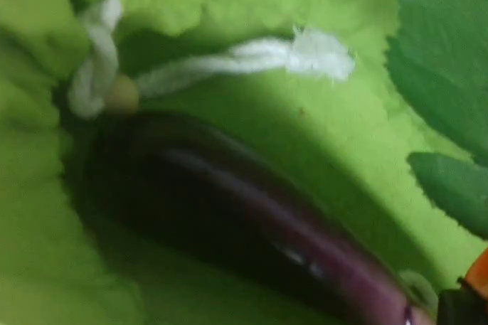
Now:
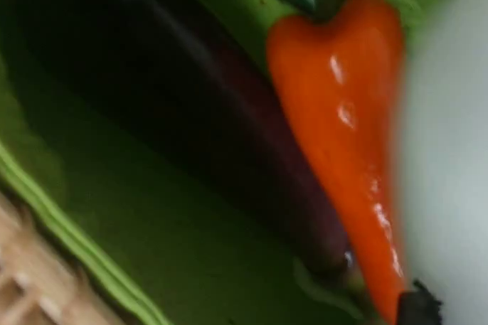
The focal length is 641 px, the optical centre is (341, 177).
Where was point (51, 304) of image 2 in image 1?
out of view
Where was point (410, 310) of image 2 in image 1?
on the gripper
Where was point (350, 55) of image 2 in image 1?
moved
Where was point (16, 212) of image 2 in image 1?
out of view
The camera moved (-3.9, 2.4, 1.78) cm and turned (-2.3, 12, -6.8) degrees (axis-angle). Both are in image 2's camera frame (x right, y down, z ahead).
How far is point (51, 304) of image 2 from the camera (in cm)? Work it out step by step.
In image 1: out of view, so can't triangulate
Depth by eye ~ 9.9 cm
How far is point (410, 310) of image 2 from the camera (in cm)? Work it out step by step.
In image 1: it moves with the camera, so can't triangulate
Depth by eye ~ 10.4 cm
